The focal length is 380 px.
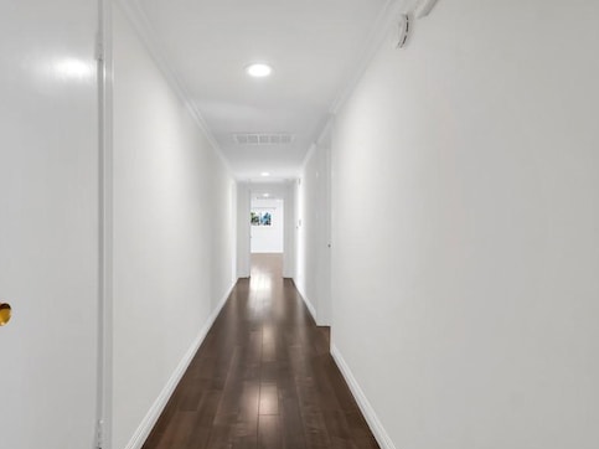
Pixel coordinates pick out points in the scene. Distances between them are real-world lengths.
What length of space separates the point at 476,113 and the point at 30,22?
4.42ft

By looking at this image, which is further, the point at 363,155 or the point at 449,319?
the point at 363,155

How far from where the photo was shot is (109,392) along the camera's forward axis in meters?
1.60

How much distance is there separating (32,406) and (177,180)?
2.17m

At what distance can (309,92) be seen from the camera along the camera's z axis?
3.17 metres

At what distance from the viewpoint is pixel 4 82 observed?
921 millimetres

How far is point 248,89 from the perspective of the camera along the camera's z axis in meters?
3.05

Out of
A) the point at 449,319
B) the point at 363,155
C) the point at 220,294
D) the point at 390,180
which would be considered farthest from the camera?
the point at 220,294

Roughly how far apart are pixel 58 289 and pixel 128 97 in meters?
1.11

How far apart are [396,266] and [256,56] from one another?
157 cm

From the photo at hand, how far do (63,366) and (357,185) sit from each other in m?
2.15

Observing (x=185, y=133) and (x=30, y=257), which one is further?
(x=185, y=133)

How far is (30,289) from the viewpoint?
3.44ft

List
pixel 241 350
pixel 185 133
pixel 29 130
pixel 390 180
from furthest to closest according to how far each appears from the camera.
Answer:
pixel 241 350 > pixel 185 133 > pixel 390 180 > pixel 29 130

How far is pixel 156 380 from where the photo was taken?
2.44 m

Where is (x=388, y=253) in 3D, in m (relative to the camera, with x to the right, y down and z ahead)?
(0.48, 0.16, 2.13)

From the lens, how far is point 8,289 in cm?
95

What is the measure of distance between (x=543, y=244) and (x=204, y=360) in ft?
10.6

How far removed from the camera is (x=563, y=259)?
0.91m

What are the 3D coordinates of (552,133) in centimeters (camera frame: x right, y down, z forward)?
(58, -21, 94)

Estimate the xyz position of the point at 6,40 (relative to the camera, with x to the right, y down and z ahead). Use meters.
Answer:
(-0.75, -0.47, 0.93)

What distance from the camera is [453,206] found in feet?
4.60

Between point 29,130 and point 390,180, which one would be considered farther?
point 390,180
